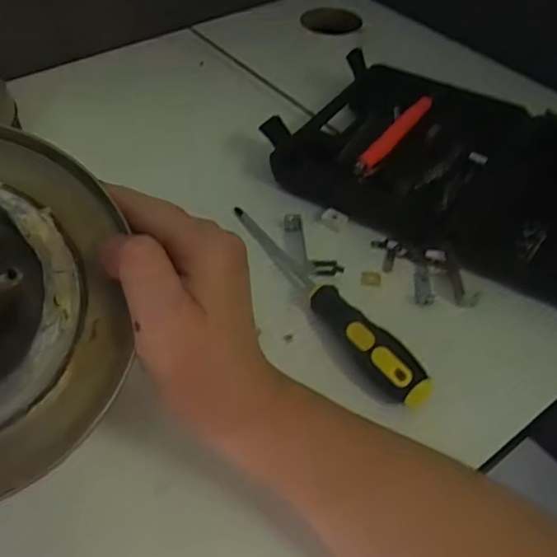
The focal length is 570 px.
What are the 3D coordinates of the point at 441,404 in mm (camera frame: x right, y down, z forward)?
(113, 88, 397)

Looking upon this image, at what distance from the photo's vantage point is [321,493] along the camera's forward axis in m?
0.280

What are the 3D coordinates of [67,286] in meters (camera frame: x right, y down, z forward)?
(-0.082, 0.003, 0.224)

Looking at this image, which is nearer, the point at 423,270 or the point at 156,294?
the point at 156,294

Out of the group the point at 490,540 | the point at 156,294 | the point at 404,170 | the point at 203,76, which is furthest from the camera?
the point at 203,76

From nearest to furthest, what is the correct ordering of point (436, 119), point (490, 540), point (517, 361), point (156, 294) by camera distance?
point (156, 294) → point (490, 540) → point (517, 361) → point (436, 119)

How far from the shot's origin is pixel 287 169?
0.496 metres

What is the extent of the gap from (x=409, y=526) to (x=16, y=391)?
20.0 centimetres

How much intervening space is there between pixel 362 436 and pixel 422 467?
3.4 centimetres

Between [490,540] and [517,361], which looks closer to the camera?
[490,540]

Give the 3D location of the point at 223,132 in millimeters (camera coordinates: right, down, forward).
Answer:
(-54, -144, 563)

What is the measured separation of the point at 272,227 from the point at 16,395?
0.971 feet

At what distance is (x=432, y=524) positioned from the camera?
287 millimetres

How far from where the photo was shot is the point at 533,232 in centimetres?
46.3

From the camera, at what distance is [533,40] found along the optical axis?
1.931 ft

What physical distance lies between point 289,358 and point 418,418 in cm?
9.3

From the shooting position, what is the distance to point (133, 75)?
0.645 meters

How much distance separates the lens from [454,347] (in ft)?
1.360

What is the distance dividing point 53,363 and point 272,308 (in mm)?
217

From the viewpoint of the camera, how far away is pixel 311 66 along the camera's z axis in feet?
2.132

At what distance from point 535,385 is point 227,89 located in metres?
0.432

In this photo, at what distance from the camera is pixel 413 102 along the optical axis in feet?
1.867
